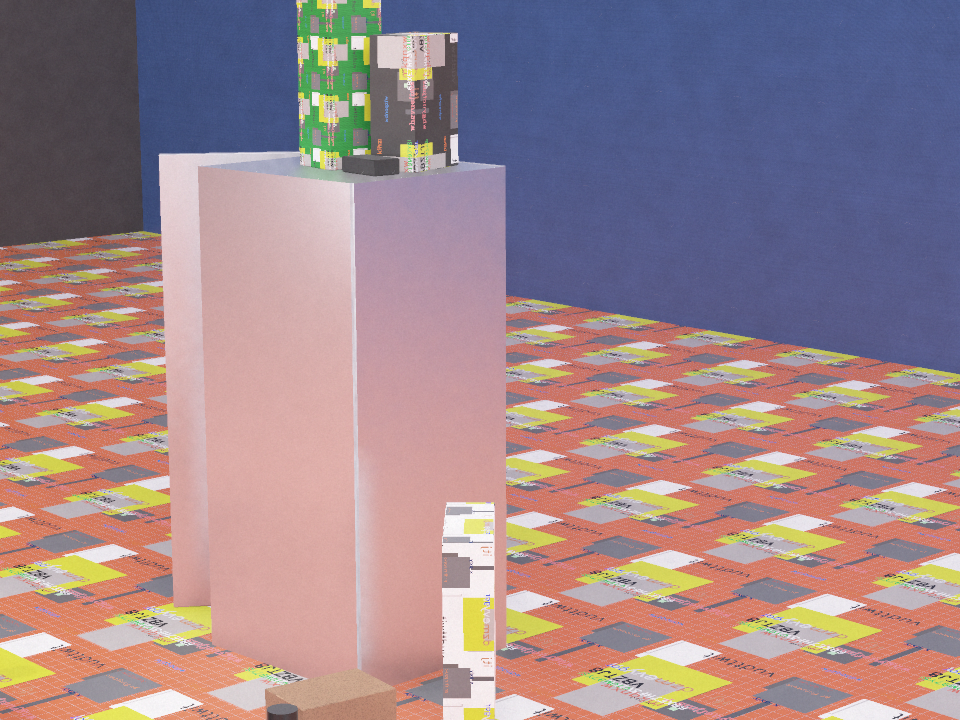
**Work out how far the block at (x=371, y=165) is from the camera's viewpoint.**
around 2.42 metres

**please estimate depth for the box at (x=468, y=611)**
around 2.27 metres

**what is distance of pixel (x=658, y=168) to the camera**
around 4.78 metres

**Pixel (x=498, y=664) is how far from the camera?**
around 2.57 metres

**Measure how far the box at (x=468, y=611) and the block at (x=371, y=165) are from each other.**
around 0.52 metres

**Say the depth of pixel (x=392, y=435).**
around 2.44 metres

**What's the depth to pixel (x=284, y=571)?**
around 2.53 metres

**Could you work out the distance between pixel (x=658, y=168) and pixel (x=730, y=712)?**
around 2.51 metres

